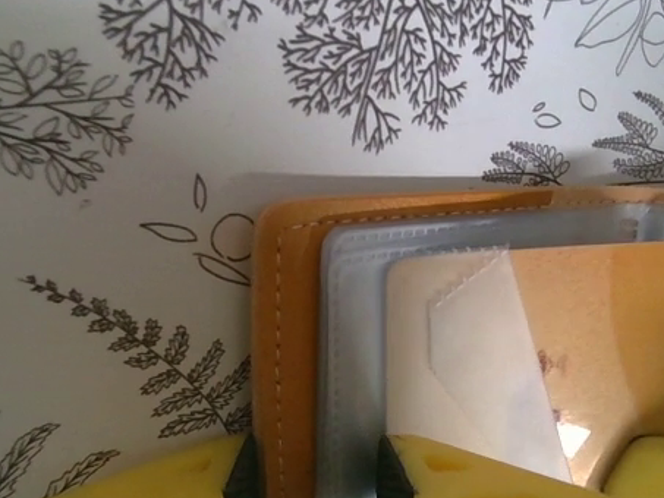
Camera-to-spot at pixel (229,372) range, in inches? approx. 3.5 inches
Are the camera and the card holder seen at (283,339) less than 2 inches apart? nope
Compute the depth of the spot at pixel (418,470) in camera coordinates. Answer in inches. approx. 3.0 inches
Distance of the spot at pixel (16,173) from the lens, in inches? approx. 2.7 inches
